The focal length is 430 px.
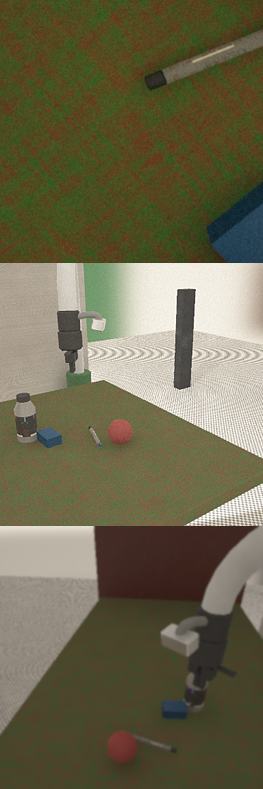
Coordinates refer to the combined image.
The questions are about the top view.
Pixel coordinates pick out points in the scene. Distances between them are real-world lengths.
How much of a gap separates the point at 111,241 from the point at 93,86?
0.318 ft

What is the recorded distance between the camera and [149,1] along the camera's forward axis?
23.9 centimetres

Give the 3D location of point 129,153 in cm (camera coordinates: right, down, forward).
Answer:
(-0.1, 1.3, 25.9)

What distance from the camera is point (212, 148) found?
0.842 feet

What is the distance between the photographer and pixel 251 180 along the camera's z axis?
0.853ft

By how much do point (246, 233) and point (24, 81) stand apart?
0.503 ft

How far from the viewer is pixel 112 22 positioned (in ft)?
0.796

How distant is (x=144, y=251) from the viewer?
10.77 inches

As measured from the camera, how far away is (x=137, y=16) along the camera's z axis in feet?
0.792

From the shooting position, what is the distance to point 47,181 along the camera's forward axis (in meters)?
0.266

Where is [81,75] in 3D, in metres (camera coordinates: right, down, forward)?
(-0.028, -0.032, 0.250)

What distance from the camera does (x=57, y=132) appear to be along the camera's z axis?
0.848 ft
